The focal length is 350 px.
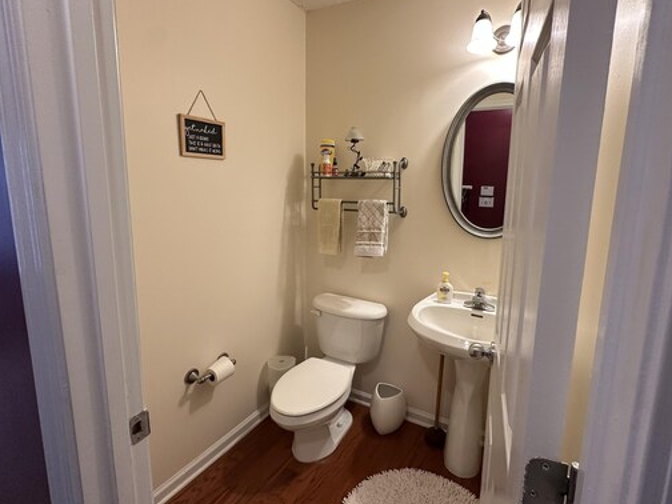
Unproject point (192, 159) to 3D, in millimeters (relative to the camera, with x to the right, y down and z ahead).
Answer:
(-623, -413, 1581)

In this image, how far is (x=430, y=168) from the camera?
1.81 m

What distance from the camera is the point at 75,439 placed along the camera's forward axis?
644mm

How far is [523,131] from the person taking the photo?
0.68 meters

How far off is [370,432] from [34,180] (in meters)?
1.96

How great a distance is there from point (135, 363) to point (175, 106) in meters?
1.17

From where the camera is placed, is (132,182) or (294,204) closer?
(132,182)

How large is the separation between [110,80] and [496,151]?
159cm

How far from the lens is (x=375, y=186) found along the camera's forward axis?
1.98 metres

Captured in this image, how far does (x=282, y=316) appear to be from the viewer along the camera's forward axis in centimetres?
224

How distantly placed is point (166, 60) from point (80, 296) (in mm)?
1208

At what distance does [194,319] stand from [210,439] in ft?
2.14

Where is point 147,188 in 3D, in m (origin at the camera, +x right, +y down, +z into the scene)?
(-0.74, -0.25, 1.44)

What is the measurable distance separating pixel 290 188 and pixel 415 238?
820 mm

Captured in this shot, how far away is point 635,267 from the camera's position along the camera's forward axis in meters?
0.26

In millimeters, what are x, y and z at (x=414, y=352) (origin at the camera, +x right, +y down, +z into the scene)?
(469, 587, 2020)

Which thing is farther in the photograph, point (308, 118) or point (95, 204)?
point (308, 118)

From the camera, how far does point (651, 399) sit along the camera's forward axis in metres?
0.26

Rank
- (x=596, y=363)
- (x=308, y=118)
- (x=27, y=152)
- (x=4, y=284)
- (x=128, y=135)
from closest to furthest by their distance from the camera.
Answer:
(x=596, y=363) → (x=27, y=152) → (x=4, y=284) → (x=128, y=135) → (x=308, y=118)

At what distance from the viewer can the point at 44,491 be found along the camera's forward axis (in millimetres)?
750

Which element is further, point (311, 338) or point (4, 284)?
point (311, 338)

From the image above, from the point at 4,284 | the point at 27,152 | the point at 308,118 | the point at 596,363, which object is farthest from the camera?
the point at 308,118

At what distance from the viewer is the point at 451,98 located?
171 cm
